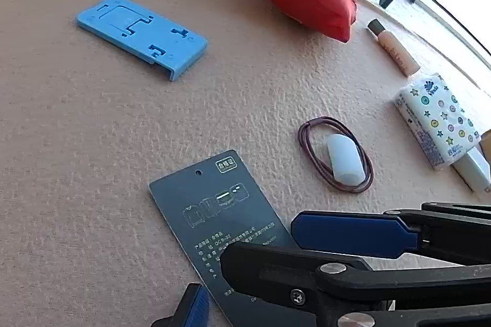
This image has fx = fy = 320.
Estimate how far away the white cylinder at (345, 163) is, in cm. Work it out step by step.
Actual span ≈ 3.2 cm
Endpoints: (338, 133), (352, 186)
Span in pixels = √((352 - 338)² + (186 - 133)²) = 55 px
Distance from the camera = focal length · actual span / span in pixels = 320 · 3.2 / 55 = 18.6 cm
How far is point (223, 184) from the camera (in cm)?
14.7
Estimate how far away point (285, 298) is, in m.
0.093
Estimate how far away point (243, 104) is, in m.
0.171
